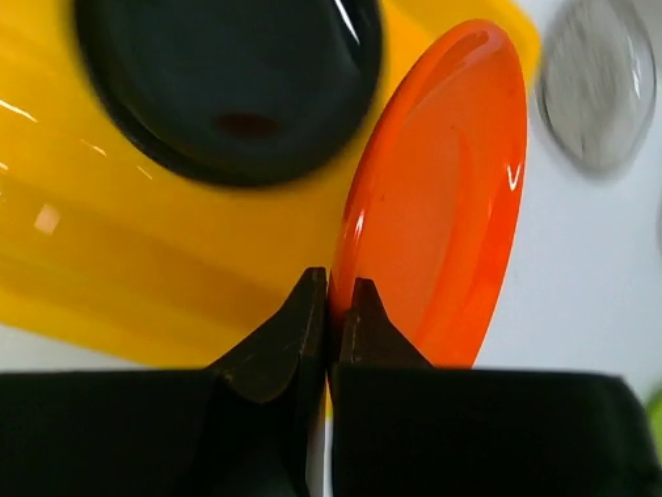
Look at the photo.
> Estimate the true distance between pixel column 559, row 154 and pixel column 391, row 68. Answer in cm. Just the number.
17.8
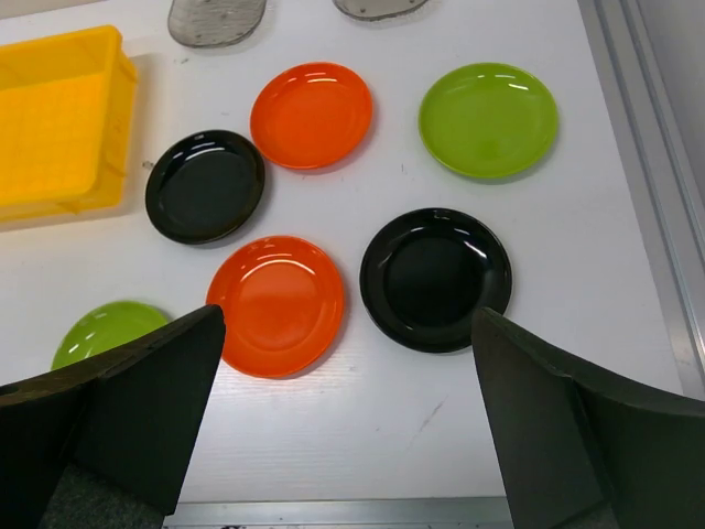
> Estimate the true distance between pixel column 343, row 206 and pixel column 355, row 400. Answer in cm. Just the number.
21.0
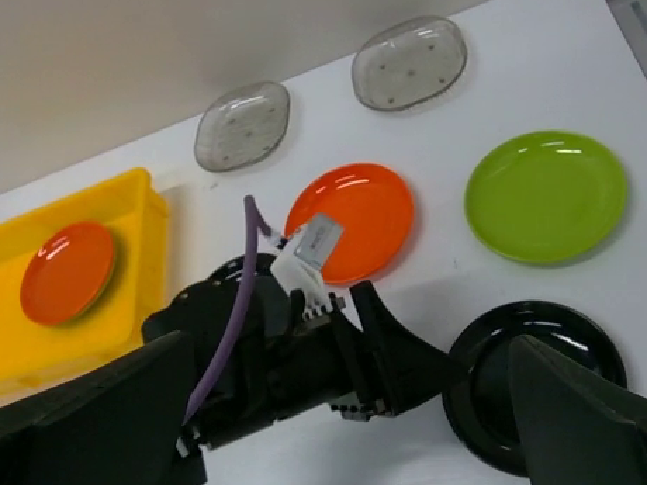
> Estimate the true distance between pixel column 550, row 153 and pixel column 317, row 377. Answer in cm. Just the number.
34.3
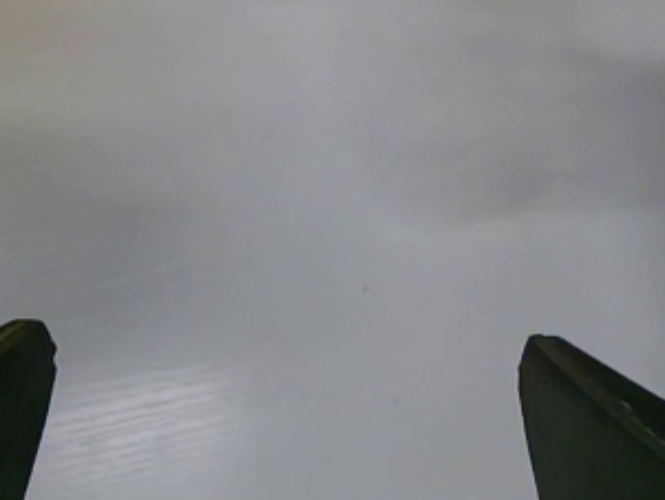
> Estimate the true distance between pixel column 489, row 89 and pixel column 166, row 94. Answer in cm. Just the number.
17.2
